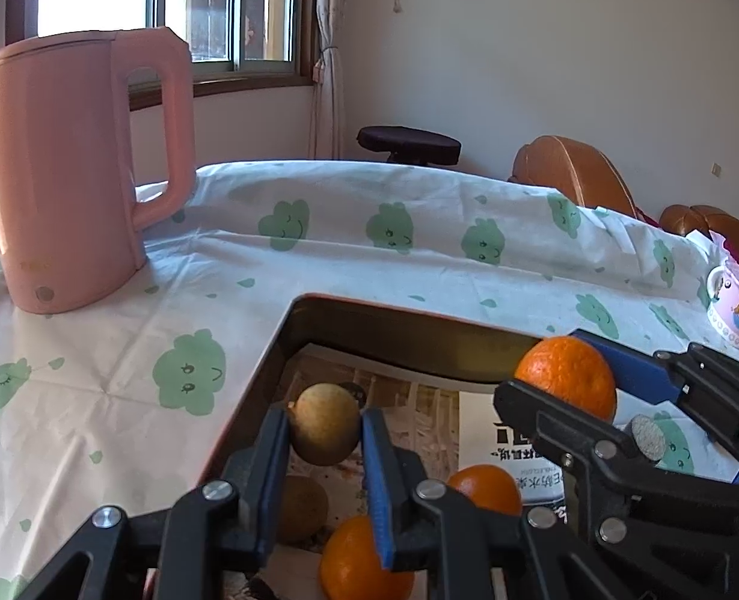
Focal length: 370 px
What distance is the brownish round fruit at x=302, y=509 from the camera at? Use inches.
It's about 4.7 inches away.
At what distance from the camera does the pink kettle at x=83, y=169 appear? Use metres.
0.192 metres.
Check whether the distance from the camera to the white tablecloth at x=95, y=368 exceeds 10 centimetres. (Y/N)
Y
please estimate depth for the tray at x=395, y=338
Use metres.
It's roughly 0.200 metres from the lens.
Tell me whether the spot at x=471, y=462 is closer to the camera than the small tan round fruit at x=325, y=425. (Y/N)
N
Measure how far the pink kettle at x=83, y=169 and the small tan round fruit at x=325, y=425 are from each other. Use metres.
My estimate is 0.247 metres.
